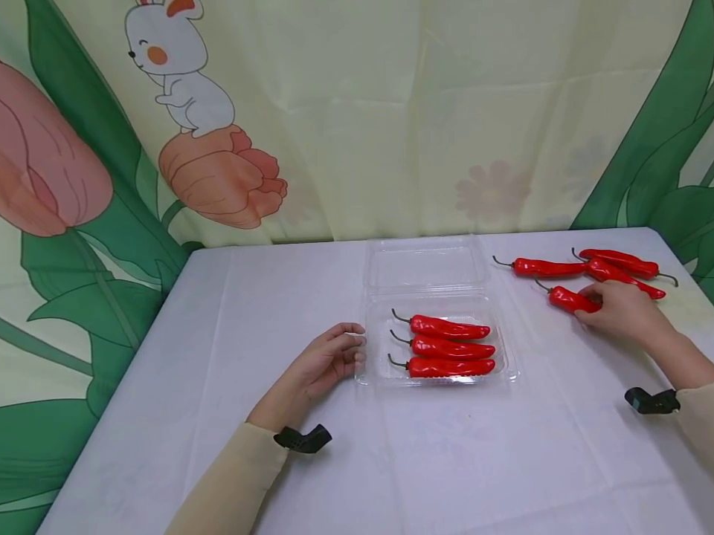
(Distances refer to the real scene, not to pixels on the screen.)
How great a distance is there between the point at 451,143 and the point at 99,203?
0.594 metres

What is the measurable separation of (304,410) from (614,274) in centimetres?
58.0

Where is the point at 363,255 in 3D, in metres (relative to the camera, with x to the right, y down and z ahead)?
(0.014, -0.027, 0.710)

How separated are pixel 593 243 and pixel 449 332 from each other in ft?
1.273

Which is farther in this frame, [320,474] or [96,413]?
[96,413]

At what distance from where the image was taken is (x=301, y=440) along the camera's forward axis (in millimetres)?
443

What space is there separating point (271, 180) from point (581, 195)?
619 mm

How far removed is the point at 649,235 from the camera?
65.0cm

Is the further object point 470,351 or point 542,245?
point 542,245

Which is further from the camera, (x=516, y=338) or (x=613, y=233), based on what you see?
(x=613, y=233)

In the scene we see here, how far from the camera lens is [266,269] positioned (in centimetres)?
74.3

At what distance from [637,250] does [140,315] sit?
3.125 feet

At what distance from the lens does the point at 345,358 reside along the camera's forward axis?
55.8 cm

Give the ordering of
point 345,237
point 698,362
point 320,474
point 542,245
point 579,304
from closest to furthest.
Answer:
point 698,362 < point 320,474 < point 579,304 < point 542,245 < point 345,237

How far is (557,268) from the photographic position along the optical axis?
23.47 inches

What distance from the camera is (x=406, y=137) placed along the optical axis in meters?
0.572

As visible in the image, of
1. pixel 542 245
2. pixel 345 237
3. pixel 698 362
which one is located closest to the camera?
pixel 698 362

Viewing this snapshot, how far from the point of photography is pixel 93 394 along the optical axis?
58.8 cm

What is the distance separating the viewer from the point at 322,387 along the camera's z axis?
515 mm

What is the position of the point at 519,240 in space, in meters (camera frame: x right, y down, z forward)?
(0.336, -0.062, 0.686)

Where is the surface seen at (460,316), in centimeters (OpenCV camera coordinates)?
(18.4, 9.6, 60.0)

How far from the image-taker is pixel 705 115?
0.484 m

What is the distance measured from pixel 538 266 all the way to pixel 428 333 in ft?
0.826
